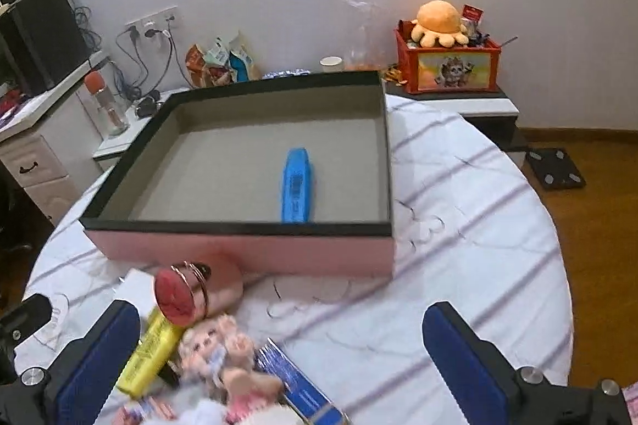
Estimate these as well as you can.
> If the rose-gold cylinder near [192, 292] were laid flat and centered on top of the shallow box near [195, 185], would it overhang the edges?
no
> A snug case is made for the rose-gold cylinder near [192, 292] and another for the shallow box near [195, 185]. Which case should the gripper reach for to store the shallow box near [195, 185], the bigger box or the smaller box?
the bigger box
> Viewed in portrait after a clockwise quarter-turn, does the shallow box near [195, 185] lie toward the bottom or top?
top
